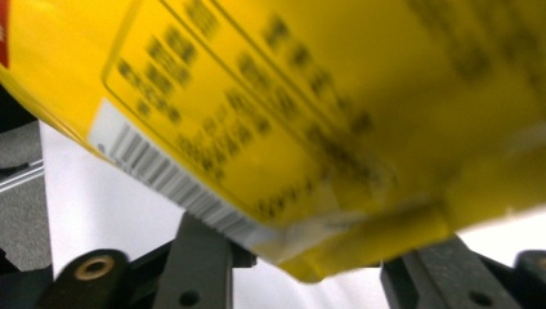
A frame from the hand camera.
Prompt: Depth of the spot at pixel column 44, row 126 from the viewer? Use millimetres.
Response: 214 millimetres

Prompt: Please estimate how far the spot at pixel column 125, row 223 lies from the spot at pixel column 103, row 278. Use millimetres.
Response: 110 millimetres

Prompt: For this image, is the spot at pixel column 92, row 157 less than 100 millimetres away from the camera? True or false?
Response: false

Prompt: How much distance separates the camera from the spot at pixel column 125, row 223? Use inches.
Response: 6.3 inches

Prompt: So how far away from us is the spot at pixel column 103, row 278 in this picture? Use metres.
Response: 0.062 metres

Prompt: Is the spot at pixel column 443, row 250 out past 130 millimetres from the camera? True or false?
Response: false

